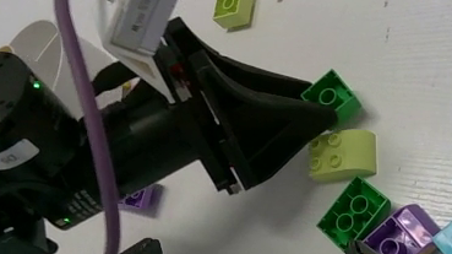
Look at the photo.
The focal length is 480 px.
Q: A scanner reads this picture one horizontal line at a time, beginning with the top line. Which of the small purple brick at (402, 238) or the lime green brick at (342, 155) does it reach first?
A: The lime green brick.
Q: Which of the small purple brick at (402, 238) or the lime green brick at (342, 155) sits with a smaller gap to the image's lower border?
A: The small purple brick.
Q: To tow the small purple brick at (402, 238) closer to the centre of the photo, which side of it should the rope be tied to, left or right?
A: Left.
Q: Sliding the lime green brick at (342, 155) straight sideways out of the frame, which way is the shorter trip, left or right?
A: Right.
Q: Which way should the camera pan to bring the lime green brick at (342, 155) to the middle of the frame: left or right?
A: Right.
